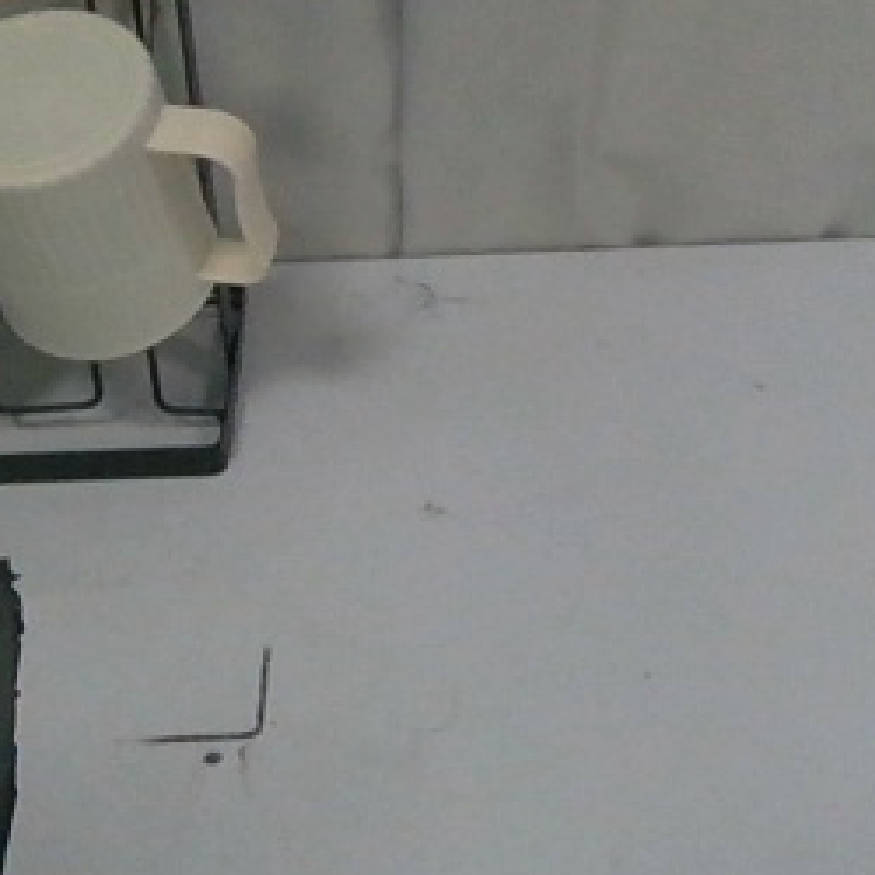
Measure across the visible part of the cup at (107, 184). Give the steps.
Physical size: about 11.7 cm
Edges: (22, 14), (179, 327)
Size in pixels = sqrt((179 - 22)^2 + (327 - 14)^2) = 350 px
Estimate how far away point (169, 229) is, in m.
0.457
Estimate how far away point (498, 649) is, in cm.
44.3
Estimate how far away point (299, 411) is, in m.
0.554
